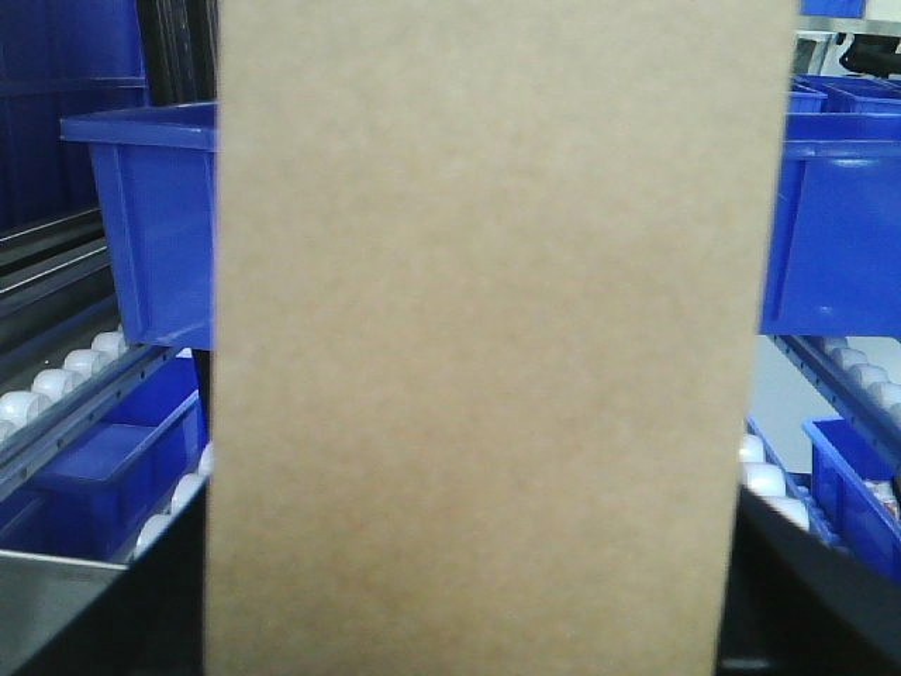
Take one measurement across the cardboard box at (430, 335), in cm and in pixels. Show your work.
Real span ≈ 5.5 cm
Endpoints: (214, 330), (752, 344)
Span in the image = √((752 − 214)² + (344 − 330)²) = 538 px
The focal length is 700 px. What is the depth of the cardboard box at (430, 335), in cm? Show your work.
Depth = focal length × real span ÷ span in the image = 700 × 5.5 ÷ 538 = 7.2 cm
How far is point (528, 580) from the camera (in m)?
0.075
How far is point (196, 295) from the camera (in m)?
0.550
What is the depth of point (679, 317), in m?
0.070
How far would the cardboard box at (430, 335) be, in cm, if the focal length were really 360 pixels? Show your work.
Depth = focal length × real span ÷ span in the image = 360 × 5.5 ÷ 538 = 3.7 cm
